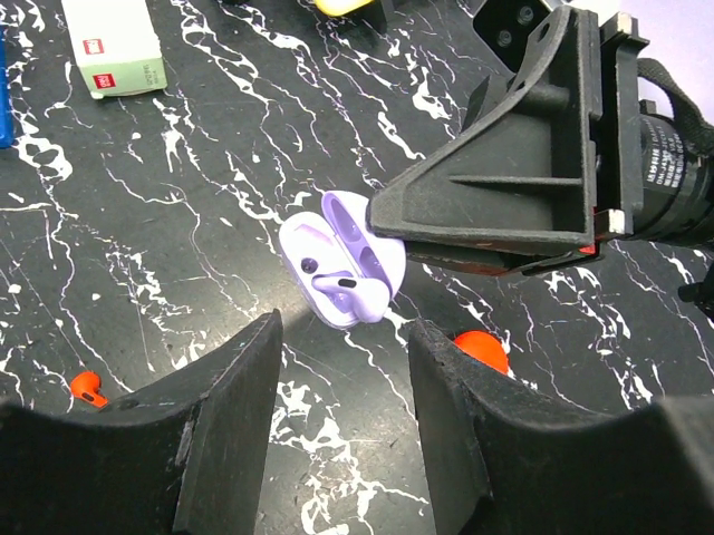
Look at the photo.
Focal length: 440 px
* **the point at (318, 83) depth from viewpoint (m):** 0.384
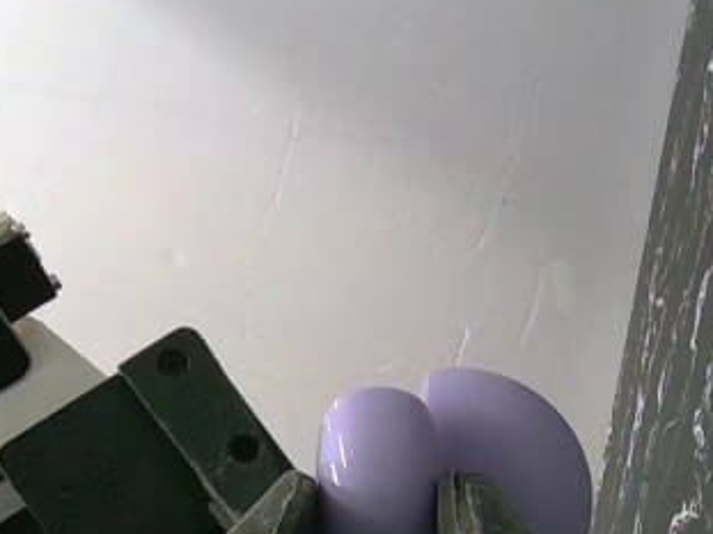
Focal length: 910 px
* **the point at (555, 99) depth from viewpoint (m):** 0.799
